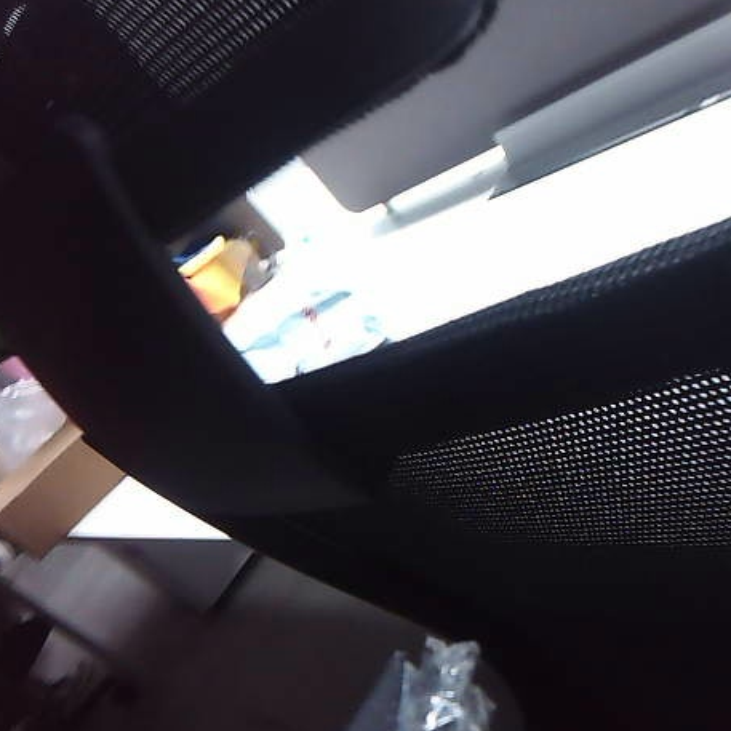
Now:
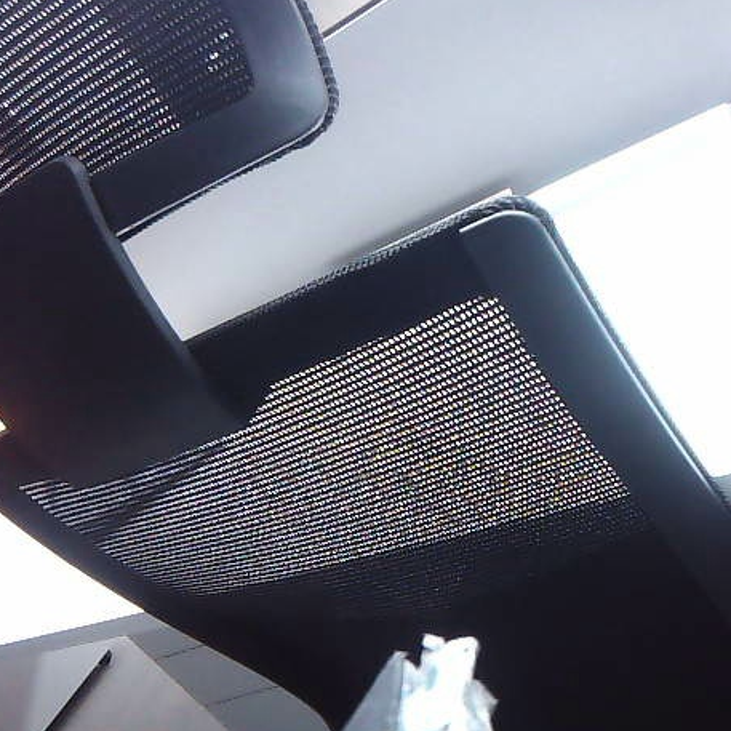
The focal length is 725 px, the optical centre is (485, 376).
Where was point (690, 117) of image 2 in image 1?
out of view
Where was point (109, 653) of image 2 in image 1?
hidden
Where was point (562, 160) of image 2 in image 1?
out of view
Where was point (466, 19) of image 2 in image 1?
out of view
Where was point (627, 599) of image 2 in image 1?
out of view
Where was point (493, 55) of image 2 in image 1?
out of view
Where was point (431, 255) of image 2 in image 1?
[666, 296]
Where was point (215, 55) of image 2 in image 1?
out of view
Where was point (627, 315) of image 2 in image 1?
out of view
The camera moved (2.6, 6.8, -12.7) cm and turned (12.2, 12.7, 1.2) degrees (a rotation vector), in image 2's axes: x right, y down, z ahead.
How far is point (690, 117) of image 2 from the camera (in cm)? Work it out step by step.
Same point in image 1: out of view, so can't triangulate
Depth by eye ≈ 103.7 cm
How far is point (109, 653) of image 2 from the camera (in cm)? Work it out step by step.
Same point in image 1: hidden, so can't triangulate
Depth by eye ≈ 225.4 cm
